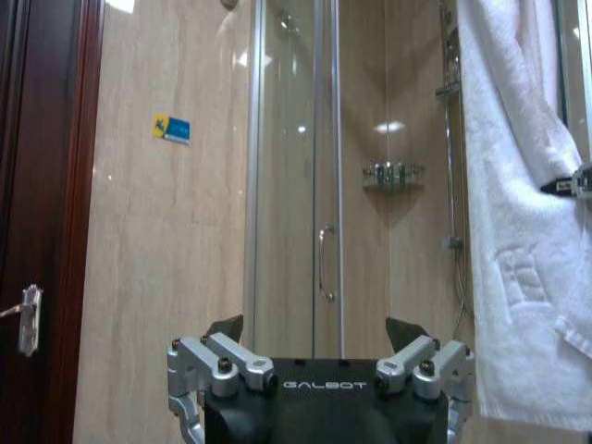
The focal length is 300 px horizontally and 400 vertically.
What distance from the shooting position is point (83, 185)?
0.880 m

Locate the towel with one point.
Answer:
(518,231)

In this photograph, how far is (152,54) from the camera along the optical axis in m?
1.043

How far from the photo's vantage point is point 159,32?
1061 mm

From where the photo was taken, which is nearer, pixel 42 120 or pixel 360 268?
pixel 42 120

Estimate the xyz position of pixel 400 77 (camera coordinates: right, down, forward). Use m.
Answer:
(0.536, -0.585, 1.596)

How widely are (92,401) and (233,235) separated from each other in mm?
558

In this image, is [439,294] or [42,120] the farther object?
[439,294]

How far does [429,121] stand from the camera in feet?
4.762

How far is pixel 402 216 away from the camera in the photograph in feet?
5.033

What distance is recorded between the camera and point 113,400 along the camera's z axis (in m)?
0.873

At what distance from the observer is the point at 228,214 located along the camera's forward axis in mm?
1119

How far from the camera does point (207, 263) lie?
3.475ft

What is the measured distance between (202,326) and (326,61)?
761 millimetres

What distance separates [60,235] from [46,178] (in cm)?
15.6

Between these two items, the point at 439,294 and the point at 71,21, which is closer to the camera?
the point at 71,21

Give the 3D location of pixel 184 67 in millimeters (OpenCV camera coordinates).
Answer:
(-418, -426, 1094)

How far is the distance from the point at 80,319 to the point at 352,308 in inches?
40.83
